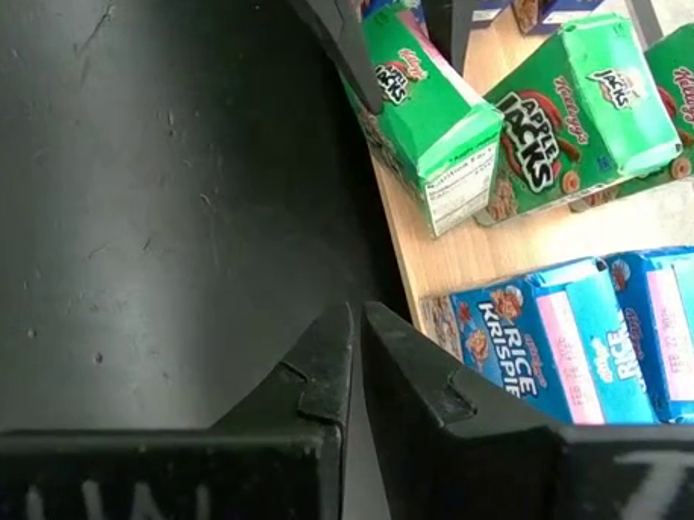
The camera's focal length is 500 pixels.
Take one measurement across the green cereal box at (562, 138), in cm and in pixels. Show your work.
True span ≈ 7.5 cm
Opposite edges: (532, 55), (583, 195)
Span in pixels = √((583 − 532)² + (195 − 55)²) = 149 px
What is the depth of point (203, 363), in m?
0.329
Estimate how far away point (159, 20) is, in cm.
36.6
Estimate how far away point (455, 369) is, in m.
0.074
